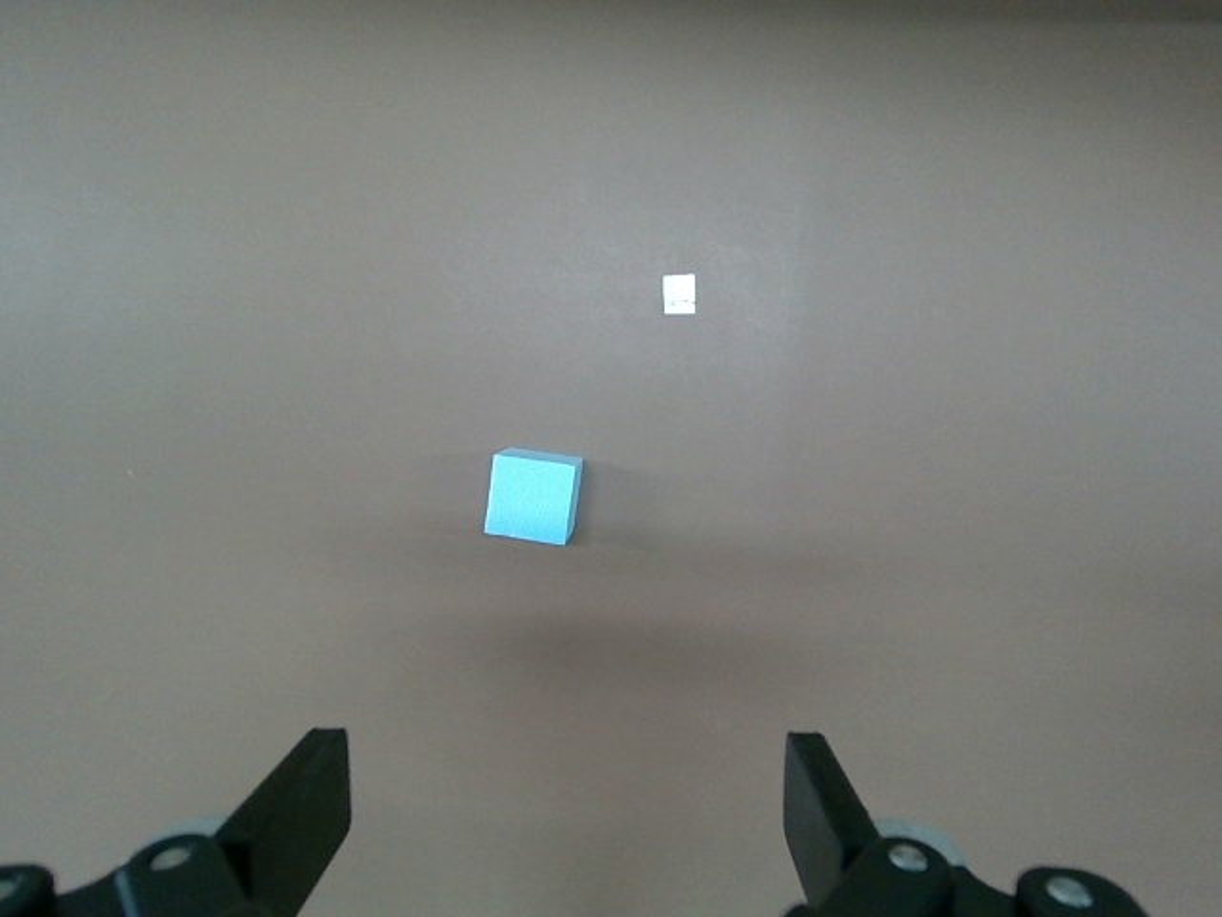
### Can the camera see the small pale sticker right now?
Yes.

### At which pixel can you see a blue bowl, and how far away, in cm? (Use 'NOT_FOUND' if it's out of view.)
NOT_FOUND

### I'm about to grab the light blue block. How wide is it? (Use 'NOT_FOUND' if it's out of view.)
6.6 centimeters.

